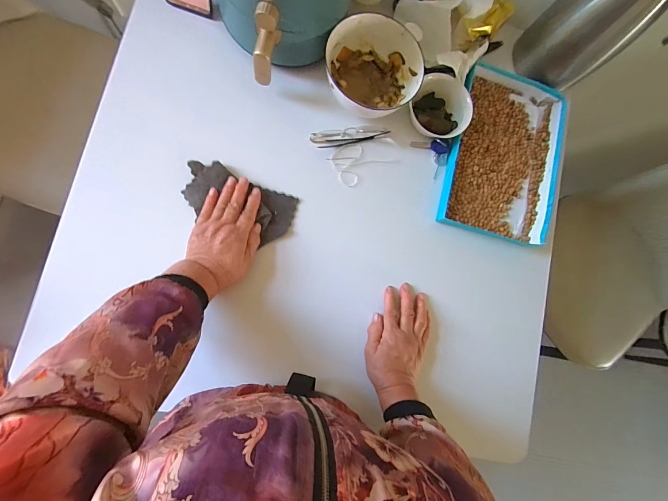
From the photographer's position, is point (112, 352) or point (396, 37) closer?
point (112, 352)

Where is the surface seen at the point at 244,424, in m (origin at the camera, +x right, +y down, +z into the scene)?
(-0.062, 0.121, 0.223)

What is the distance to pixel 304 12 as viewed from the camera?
1.419 ft

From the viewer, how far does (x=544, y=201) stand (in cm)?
55.7

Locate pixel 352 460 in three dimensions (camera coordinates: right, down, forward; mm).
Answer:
(13, 143, 218)

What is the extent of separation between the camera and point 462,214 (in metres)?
0.551

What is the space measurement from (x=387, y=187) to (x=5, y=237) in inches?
51.67

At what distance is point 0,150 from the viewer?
73.6cm

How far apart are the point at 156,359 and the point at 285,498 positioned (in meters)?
0.219

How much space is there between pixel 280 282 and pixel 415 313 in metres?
0.221

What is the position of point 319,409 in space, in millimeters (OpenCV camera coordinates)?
(-13, 140, 282)

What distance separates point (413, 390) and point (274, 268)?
10.79 inches

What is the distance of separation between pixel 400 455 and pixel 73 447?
0.738ft

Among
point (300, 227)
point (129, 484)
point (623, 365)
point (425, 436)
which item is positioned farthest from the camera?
point (623, 365)

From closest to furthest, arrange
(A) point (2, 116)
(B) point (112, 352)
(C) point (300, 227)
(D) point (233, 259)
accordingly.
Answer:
(B) point (112, 352) → (D) point (233, 259) → (C) point (300, 227) → (A) point (2, 116)

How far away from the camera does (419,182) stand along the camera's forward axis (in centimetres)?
55.8

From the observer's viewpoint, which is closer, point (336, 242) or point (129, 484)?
point (129, 484)

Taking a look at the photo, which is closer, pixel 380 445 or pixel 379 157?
pixel 380 445

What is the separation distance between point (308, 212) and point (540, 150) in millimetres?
427

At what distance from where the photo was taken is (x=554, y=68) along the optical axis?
0.551 m

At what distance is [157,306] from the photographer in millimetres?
341

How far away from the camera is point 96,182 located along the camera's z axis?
0.472m

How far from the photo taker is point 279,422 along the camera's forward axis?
233mm
